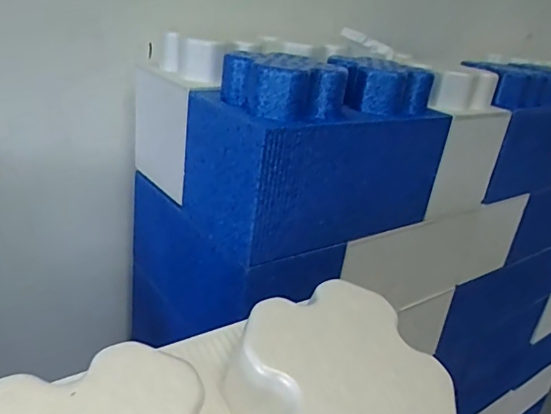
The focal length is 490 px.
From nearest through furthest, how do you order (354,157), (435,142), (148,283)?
(354,157) < (435,142) < (148,283)

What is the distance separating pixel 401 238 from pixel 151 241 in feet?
1.61

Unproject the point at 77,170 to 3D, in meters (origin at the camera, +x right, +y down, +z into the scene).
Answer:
(-0.300, -0.055, 0.750)

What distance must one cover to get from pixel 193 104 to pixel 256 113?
97 millimetres

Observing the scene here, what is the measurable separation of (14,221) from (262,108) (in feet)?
1.61

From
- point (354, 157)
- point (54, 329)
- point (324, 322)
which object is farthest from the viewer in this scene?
point (54, 329)

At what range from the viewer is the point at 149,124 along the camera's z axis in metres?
0.65

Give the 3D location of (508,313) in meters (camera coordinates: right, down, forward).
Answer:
(0.552, 0.251, 1.169)

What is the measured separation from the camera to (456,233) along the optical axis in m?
0.86

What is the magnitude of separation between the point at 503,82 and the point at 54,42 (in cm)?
63.8

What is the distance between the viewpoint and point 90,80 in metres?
0.69

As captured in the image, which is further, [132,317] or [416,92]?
[132,317]

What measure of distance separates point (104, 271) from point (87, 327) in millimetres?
108

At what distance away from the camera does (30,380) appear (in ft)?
0.75

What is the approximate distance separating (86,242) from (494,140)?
647 mm

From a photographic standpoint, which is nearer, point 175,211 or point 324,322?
point 324,322

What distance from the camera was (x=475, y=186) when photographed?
2.563ft

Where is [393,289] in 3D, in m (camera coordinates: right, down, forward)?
(0.242, 0.170, 1.016)

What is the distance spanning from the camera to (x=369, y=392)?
0.917 feet

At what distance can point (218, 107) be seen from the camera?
0.51 meters

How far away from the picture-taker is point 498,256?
882 mm

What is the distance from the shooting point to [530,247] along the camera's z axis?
1.14 metres

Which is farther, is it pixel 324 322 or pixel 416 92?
pixel 416 92
